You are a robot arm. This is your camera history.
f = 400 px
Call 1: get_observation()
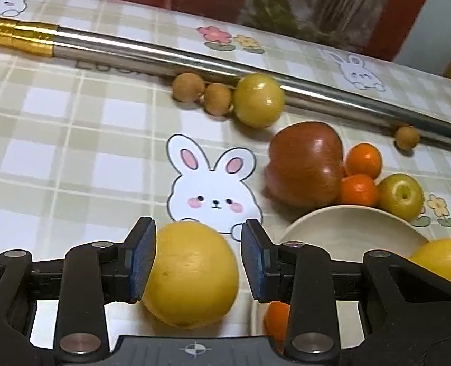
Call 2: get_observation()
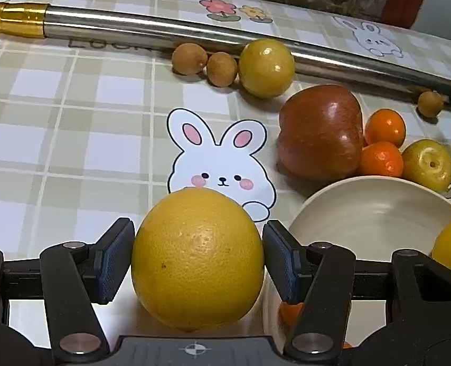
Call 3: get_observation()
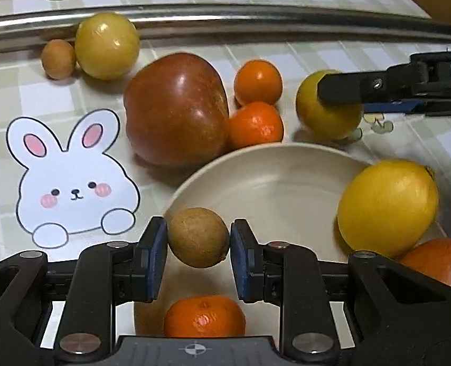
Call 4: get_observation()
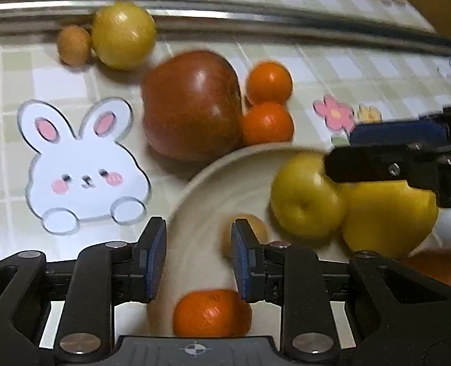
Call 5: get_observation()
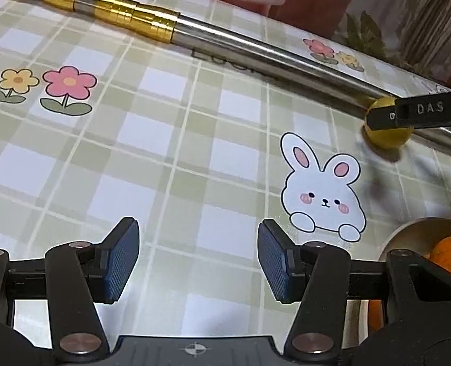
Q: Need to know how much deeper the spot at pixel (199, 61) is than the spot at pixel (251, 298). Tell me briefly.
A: Estimated 0.129 m.
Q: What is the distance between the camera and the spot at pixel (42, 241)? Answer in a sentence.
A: It's about 0.196 m away.
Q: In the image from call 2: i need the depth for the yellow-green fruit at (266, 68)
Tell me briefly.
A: Roughly 0.293 m.
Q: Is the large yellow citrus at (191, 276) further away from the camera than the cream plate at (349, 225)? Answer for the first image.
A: No
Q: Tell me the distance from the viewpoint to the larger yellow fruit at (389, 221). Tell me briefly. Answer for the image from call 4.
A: Estimated at 0.205 m.
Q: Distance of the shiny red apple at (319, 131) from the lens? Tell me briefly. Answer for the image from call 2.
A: Estimated at 0.238 m.
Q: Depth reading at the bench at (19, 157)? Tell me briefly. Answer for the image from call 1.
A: 0.251 m, roughly.
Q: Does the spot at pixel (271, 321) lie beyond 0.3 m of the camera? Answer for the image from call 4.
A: No
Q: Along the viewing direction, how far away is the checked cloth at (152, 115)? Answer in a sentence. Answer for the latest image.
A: The checked cloth at (152, 115) sits about 0.284 m away.
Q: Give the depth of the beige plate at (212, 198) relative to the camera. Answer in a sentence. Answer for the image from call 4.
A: The beige plate at (212, 198) sits about 0.218 m away.
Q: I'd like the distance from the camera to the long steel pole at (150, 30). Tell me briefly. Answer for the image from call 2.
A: Depth: 0.309 m.
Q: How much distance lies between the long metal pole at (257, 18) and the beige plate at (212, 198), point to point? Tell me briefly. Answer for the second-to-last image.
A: Around 0.190 m.
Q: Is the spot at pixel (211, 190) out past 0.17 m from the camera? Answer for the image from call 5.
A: Yes
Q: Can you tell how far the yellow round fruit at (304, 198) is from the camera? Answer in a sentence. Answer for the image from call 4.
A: I'd say 0.209 m.
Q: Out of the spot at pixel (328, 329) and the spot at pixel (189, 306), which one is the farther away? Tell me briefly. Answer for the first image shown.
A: Probably the spot at pixel (189, 306).
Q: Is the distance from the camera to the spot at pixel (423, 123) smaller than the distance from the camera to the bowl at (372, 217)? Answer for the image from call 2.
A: No
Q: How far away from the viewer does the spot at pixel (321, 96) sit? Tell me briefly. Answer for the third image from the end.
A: Close to 0.229 m.
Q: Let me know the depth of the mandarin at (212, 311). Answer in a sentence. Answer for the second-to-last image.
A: Its depth is about 0.163 m.
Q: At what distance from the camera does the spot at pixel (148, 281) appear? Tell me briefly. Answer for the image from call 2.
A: Roughly 0.130 m.
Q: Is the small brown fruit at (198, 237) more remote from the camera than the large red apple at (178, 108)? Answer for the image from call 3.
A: No
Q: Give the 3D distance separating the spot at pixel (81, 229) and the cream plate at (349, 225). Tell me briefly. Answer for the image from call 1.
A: About 0.193 m, straight-line.
